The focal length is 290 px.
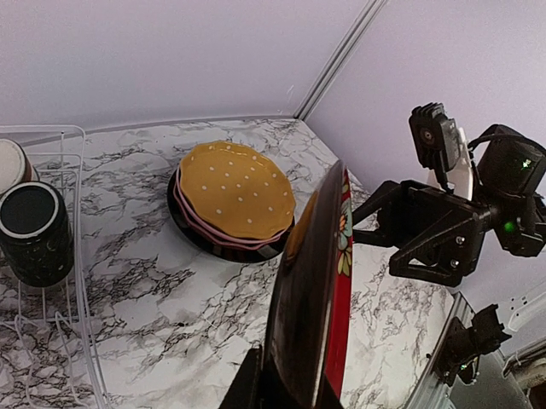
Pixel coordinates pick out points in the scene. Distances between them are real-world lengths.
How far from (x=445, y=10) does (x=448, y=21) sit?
3.2 centimetres

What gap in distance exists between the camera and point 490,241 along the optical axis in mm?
608

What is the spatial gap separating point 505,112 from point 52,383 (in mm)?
937

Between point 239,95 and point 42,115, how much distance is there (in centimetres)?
44.8

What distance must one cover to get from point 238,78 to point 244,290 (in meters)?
0.473

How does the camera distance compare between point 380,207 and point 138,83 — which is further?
point 138,83

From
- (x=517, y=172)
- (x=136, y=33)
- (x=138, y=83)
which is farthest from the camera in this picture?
(x=138, y=83)

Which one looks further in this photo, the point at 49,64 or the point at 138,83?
the point at 138,83

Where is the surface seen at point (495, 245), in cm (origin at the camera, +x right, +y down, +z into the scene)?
(56.6, 9.2, 60.1)

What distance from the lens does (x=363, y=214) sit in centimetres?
24.3

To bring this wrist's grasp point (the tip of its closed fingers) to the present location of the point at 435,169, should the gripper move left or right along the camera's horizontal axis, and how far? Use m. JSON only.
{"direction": "right", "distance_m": 0.136}

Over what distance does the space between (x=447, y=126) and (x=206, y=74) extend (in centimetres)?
50.6

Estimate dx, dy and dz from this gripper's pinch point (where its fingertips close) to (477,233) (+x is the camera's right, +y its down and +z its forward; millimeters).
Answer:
(156, -35, 97)

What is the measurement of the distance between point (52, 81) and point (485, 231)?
0.604 meters

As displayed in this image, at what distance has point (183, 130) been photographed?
22.46 inches

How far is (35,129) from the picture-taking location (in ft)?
1.200

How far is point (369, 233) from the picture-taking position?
25.7 centimetres

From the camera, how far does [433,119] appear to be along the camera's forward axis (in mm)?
195

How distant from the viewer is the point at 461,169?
22.0cm

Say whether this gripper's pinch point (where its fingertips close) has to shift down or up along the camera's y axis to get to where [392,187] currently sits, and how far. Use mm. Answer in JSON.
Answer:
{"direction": "up", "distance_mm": 75}

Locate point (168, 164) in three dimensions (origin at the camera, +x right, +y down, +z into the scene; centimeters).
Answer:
(-19.8, -8.4, 49.0)

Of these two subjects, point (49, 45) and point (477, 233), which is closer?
point (477, 233)

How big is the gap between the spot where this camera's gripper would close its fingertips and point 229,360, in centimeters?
27.6

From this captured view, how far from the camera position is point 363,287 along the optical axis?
523 mm

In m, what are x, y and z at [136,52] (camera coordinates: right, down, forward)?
(-0.244, -0.273, 0.406)

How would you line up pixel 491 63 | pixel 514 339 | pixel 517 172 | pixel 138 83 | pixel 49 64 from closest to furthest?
pixel 517 172 → pixel 49 64 → pixel 138 83 → pixel 491 63 → pixel 514 339

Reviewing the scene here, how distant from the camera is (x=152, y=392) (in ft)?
0.841
